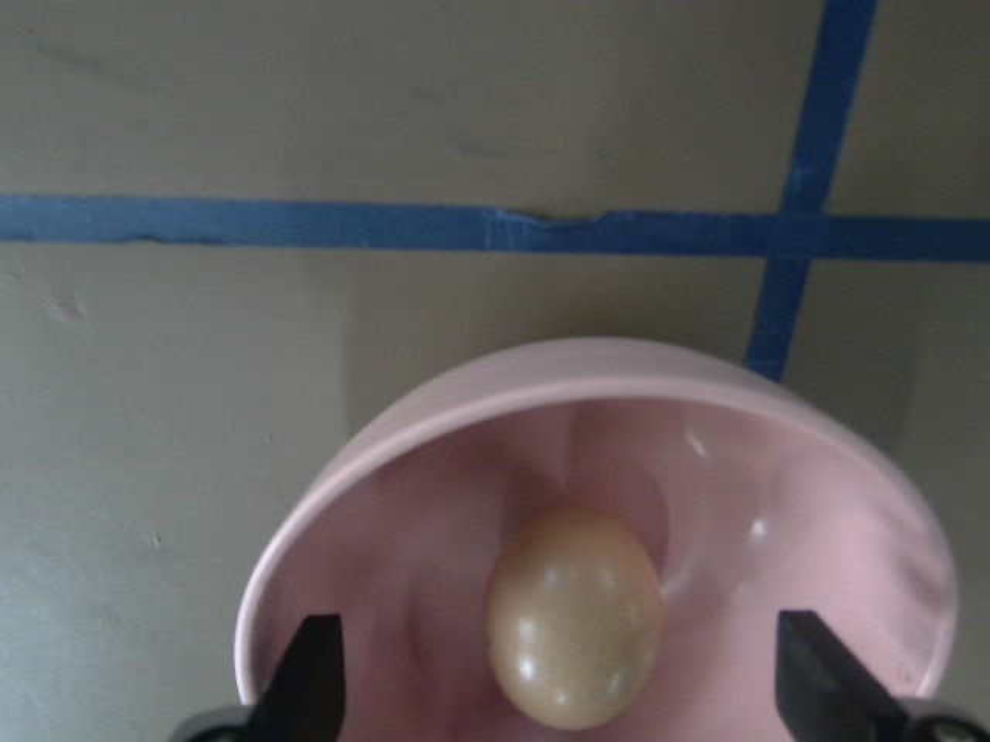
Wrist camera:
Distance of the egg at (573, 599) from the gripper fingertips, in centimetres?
0.8
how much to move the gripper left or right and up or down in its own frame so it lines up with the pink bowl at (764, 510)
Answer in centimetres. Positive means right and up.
4.8, 2.6
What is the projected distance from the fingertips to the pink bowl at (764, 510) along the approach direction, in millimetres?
6
